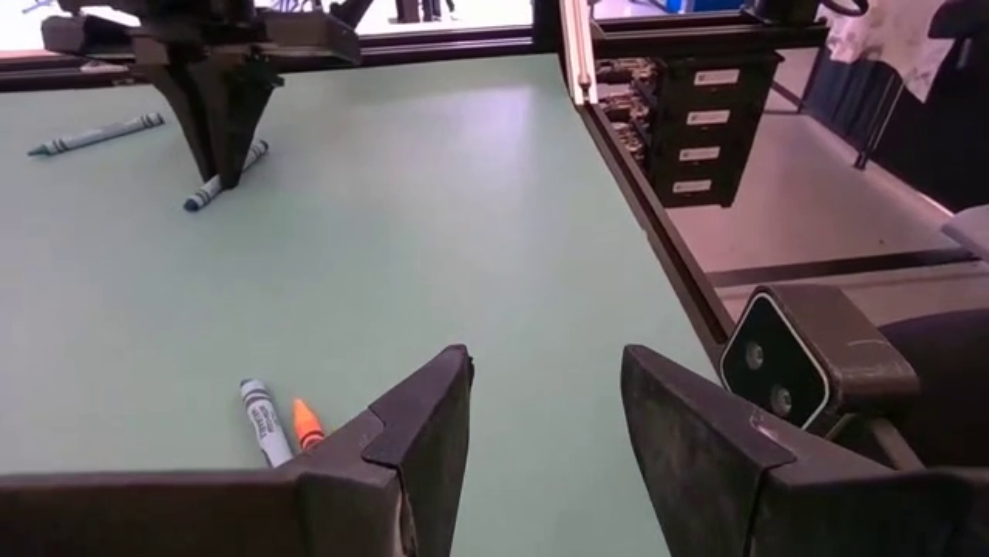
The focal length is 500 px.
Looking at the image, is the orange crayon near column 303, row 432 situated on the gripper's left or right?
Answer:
Left.
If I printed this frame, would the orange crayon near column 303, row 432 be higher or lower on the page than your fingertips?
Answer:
Lower.
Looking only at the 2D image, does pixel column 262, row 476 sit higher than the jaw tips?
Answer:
No.
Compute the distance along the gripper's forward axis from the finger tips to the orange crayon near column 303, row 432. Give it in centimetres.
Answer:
5.4cm.
